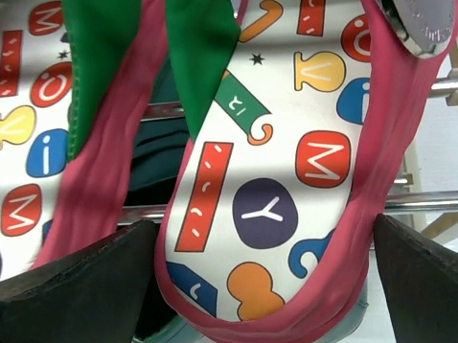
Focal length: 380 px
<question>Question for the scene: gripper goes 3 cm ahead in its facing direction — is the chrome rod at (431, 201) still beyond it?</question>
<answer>nope</answer>
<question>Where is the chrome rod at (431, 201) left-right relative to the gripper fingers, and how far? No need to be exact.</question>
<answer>About 3 in right, I think.</answer>
